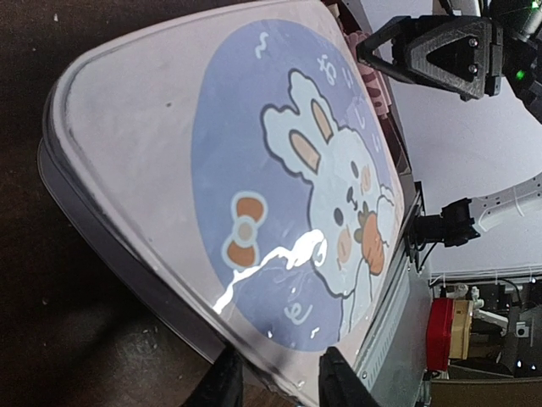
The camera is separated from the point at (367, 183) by 0.16 meters.
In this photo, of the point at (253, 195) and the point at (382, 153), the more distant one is the point at (382, 153).
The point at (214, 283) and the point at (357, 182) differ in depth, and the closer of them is the point at (214, 283).
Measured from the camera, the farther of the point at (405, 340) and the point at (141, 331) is the point at (405, 340).
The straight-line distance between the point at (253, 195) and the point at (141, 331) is 0.08 meters.
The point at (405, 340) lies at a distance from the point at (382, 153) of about 0.45 meters.
